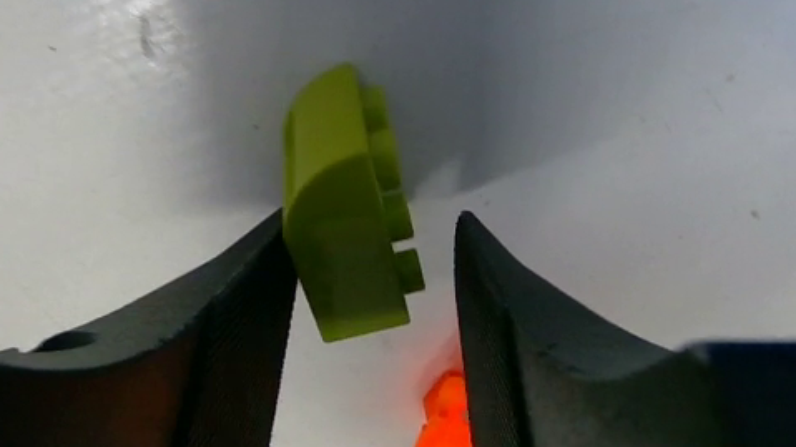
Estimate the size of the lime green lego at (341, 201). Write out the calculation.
Physical span ≈ 5.2 cm
Edge pixels: (317, 78), (368, 331)
Span in the image = √((368 − 317)² + (331 − 78)²) = 258 px
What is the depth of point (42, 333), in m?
0.168
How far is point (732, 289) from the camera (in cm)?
19.9
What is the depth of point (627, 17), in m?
0.138
